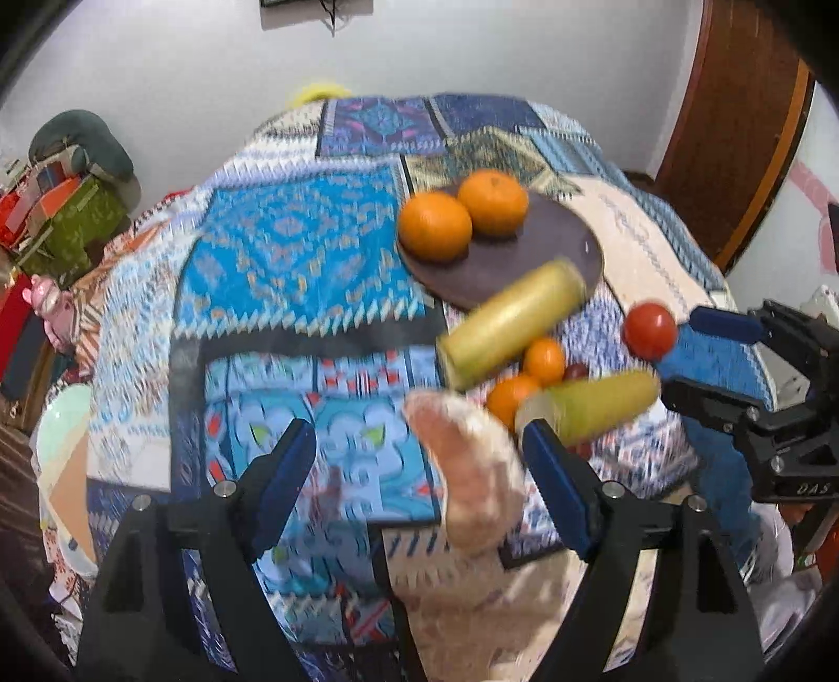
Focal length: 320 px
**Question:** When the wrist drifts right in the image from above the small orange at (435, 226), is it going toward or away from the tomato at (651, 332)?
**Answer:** toward

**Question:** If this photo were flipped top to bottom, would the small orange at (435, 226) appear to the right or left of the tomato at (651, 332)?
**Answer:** left

